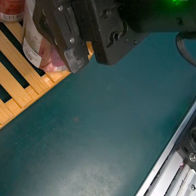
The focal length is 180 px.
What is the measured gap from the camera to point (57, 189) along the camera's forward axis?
0.220 meters

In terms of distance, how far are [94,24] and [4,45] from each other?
0.174 metres

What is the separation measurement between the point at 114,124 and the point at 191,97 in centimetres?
21.1

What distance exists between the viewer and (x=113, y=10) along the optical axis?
126 millimetres

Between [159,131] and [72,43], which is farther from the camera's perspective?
[159,131]

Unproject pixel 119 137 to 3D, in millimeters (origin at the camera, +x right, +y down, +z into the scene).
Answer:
(33, 62, 293)

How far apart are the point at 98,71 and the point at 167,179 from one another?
0.204 meters

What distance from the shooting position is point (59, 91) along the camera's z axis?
27.0 centimetres

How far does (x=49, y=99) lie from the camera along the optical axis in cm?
25.8

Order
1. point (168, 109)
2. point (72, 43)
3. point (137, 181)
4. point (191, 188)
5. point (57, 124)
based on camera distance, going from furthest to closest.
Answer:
point (168, 109) > point (191, 188) > point (137, 181) > point (57, 124) > point (72, 43)

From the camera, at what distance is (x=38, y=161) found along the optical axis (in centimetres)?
22.0

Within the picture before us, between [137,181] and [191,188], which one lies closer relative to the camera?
[137,181]

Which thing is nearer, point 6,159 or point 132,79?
point 6,159

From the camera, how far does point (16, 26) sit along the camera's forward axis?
26.1 cm

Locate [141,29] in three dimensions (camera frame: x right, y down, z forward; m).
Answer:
(0.029, -0.043, 0.136)

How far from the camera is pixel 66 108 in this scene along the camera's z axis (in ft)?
0.875

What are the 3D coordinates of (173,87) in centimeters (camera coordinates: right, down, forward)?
(15.2, -1.7, 39.9)

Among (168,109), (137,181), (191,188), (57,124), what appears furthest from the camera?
(168,109)

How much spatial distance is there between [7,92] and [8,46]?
0.203ft

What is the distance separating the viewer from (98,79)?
12.39 inches

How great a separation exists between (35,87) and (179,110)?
0.289 m

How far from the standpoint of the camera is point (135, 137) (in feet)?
1.011

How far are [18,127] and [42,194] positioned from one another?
0.086m
